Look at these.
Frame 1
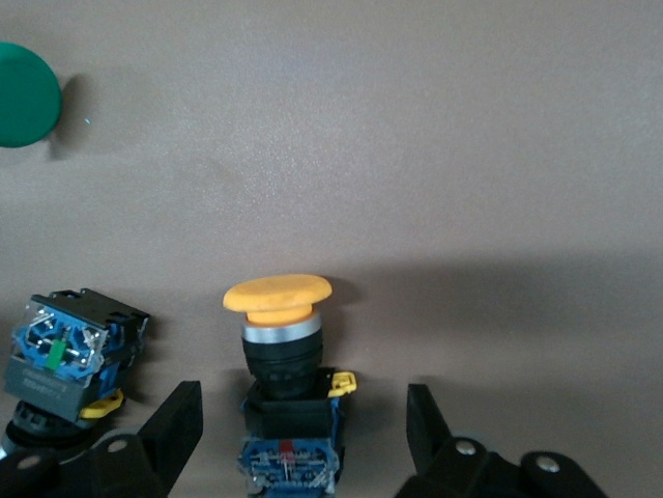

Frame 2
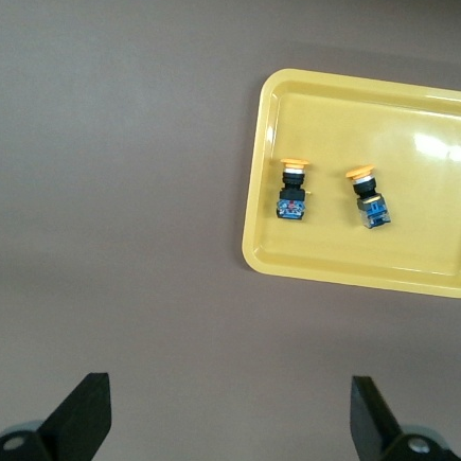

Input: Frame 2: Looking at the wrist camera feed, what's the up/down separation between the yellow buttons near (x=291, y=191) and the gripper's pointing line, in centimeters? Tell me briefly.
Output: A correction of 7 centimeters up.
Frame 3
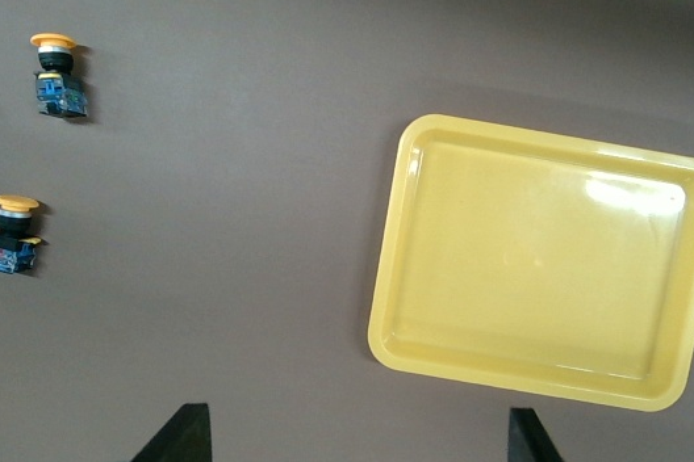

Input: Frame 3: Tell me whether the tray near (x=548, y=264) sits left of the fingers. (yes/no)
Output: No.
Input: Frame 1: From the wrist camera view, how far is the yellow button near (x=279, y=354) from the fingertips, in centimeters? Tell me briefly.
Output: 4 centimeters away.
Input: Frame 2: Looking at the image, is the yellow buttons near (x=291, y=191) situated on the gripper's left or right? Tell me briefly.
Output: Should be right.
